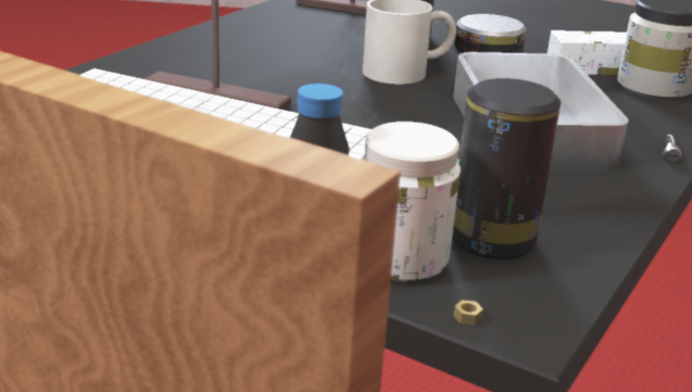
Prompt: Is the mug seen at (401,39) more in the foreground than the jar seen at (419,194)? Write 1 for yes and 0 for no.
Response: 0

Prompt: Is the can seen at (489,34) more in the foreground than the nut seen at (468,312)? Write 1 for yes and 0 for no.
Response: 0

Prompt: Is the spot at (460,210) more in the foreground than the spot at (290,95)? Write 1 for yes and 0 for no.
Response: 1

